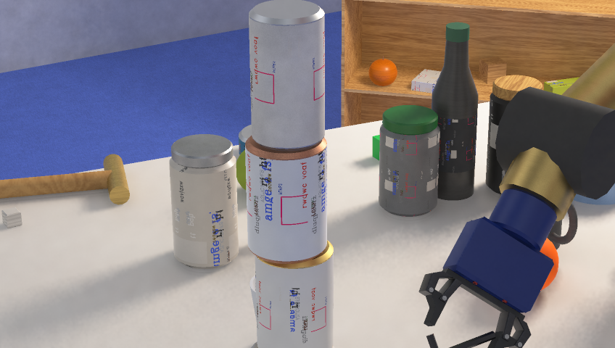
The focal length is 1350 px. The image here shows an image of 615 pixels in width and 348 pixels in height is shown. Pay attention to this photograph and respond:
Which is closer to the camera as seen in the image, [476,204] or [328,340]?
[328,340]

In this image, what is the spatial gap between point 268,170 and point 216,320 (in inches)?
13.84

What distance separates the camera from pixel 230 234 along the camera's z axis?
1.607m

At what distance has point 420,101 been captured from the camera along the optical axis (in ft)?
11.957

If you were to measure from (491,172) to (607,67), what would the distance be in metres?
0.459

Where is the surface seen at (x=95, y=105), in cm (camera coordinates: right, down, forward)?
(-63.6, -20.6, 406.3)

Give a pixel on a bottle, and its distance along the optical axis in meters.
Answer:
(456, 117), 1.738 meters

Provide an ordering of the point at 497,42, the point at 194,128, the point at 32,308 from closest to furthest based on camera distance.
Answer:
1. the point at 32,308
2. the point at 497,42
3. the point at 194,128

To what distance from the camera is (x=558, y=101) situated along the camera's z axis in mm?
1309

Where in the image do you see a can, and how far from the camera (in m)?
[286,202], 1.209 m

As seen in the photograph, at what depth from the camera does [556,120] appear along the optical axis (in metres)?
1.291

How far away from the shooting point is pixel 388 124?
170.3cm

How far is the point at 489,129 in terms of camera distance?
178.5 centimetres

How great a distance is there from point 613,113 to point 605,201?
49.8cm

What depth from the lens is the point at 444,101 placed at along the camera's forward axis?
1.734 meters

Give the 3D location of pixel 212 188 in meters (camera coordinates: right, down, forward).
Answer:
(-0.110, 0.016, 1.567)

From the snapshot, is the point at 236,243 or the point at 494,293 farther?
the point at 236,243

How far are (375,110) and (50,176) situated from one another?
1.965 m

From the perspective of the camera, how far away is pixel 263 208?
1219 millimetres
